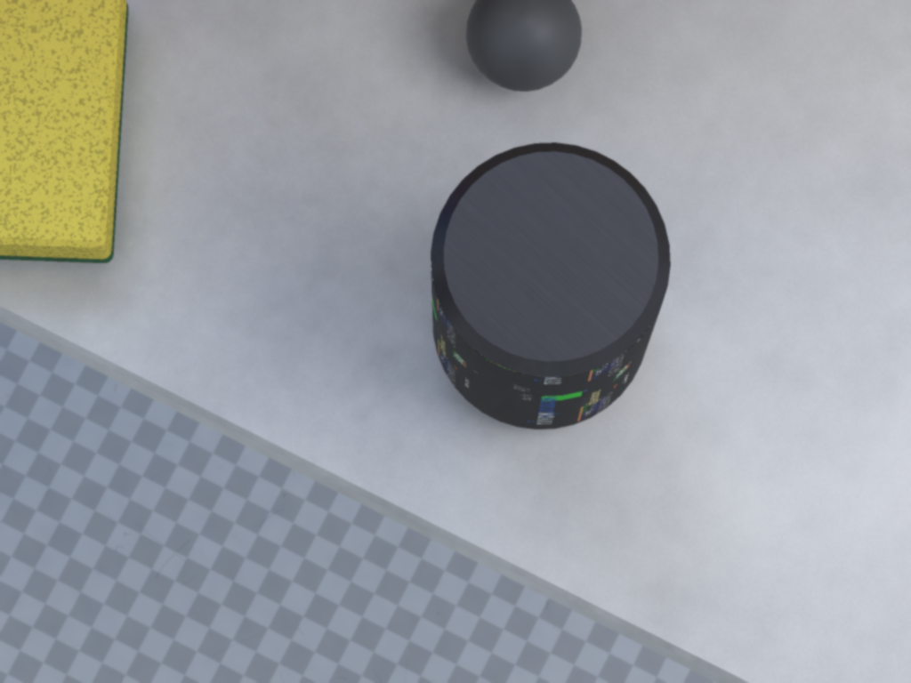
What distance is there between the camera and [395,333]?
3.325 feet

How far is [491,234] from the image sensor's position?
2.976 ft

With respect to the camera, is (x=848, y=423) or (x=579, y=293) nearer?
(x=579, y=293)

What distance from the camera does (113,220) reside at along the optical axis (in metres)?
1.015

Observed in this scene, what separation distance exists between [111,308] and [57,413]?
691 millimetres

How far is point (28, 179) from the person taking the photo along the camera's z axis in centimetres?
99.5

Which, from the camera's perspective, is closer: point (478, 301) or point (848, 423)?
point (478, 301)

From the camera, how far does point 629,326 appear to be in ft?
2.958

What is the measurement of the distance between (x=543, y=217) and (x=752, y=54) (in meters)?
0.159

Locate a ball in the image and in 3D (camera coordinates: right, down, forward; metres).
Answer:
(523, 41), at (0.023, -0.101, 0.993)

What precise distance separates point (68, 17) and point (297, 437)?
0.163 metres

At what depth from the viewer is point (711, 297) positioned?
1.016 m

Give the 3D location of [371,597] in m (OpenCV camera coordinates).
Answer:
(-0.048, 0.145, 1.675)

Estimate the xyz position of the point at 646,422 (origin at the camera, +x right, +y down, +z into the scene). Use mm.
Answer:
(65, 28, 1008)

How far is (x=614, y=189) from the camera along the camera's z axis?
0.910 meters

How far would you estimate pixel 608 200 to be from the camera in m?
0.909

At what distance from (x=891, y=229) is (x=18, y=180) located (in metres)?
0.300
